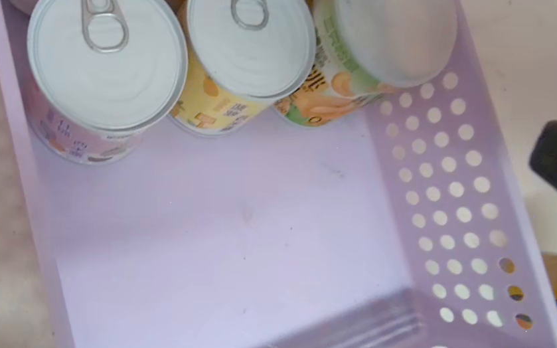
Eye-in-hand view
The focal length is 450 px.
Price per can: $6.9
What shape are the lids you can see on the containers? The lids are round.
I need to know which is nearer the camera, the spot at 192,347 or the spot at 64,14. The spot at 64,14.
Find the difference in distance from the camera, the basket located at 437,206 versus the spot at 93,277. Measure in inches. 4 inches.
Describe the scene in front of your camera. A light purple plastic basket with rows of round holes in one side fills most of the view. Several cans and a container with a cloudy lid stand together at one end, and the rest of the basket is mostly empty. A dark object is partly visible outside the basket at the right edge.
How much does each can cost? Each can costs $6.9.
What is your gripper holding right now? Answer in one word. Nothing
Next: the spot at 518,98 or the spot at 289,335, which is closer to the camera? The spot at 289,335.
what depth is the spot at 292,58 at
Measure in inches. 10 inches.
